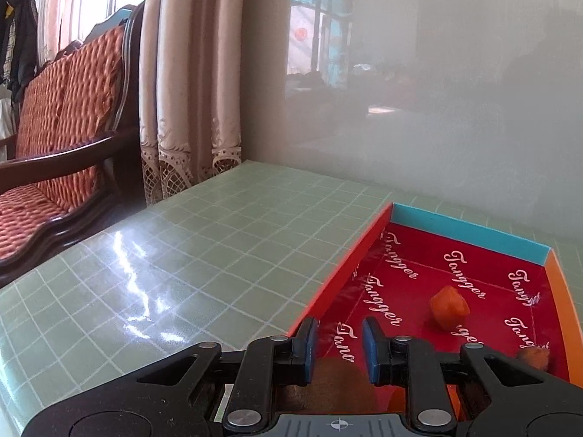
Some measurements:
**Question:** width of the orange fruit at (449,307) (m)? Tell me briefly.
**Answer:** The orange fruit at (449,307) measures 0.028 m across.

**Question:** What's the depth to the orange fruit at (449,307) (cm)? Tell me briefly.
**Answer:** Looking through the camera, the orange fruit at (449,307) is about 22.1 cm away.

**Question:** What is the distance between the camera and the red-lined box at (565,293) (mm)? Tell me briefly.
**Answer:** The z-distance from the camera to the red-lined box at (565,293) is 193 mm.

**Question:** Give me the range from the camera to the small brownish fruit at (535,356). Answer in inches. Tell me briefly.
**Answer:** The small brownish fruit at (535,356) has a depth from the camera of 6.8 in.

